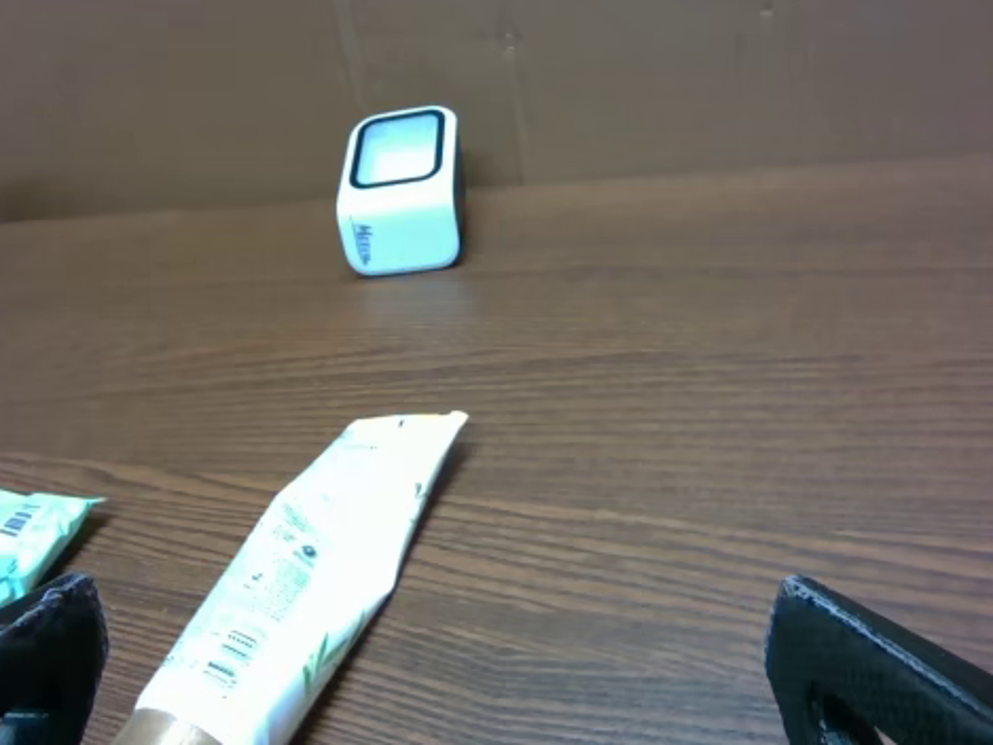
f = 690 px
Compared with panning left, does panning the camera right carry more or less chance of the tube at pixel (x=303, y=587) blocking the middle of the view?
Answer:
Less.
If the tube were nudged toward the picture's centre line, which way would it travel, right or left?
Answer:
Right.
